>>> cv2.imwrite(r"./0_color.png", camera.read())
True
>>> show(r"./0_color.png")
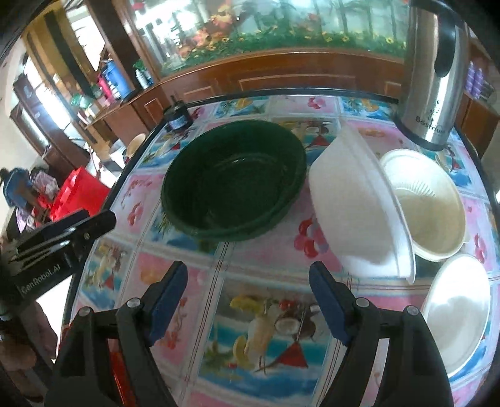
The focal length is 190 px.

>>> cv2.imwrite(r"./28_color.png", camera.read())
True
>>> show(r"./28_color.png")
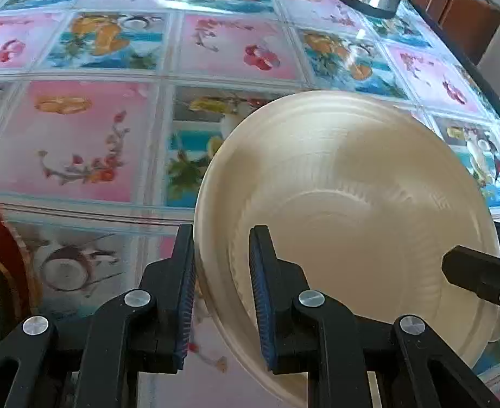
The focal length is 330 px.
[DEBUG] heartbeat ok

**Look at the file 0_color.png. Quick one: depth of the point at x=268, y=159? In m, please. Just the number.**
0.267

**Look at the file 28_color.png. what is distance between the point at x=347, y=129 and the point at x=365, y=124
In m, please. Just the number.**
0.009

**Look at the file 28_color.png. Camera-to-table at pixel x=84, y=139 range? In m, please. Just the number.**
0.235

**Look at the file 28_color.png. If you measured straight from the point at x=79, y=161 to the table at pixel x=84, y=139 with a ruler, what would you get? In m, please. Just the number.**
0.023

